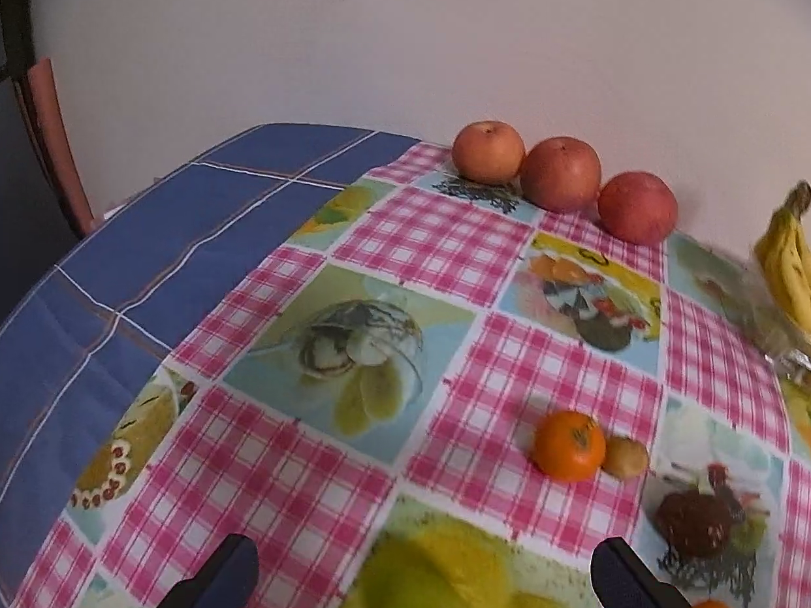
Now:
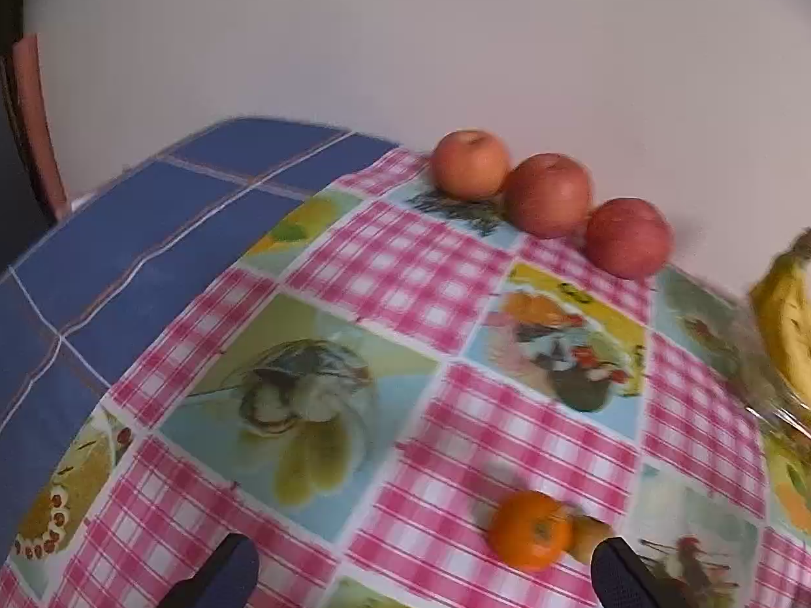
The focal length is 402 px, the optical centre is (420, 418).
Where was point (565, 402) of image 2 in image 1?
[590, 344]
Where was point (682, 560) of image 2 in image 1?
[713, 484]
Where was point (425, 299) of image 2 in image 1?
[459, 264]
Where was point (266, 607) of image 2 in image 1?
[326, 526]
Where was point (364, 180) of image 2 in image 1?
[393, 171]
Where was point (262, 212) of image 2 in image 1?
[303, 201]
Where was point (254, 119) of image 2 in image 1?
[282, 125]
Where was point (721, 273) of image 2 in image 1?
[728, 239]
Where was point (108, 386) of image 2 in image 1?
[170, 349]
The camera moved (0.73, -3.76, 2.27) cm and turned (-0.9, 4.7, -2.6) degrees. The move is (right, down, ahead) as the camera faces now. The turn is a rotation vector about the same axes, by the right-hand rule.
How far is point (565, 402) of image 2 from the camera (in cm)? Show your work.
In image 1: (590, 344)
Lens distortion: too large to triangulate
Depth ≈ 22.3 cm
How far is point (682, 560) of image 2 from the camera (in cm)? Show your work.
In image 1: (713, 484)
Lens distortion: too large to triangulate
Depth ≈ 18.7 cm
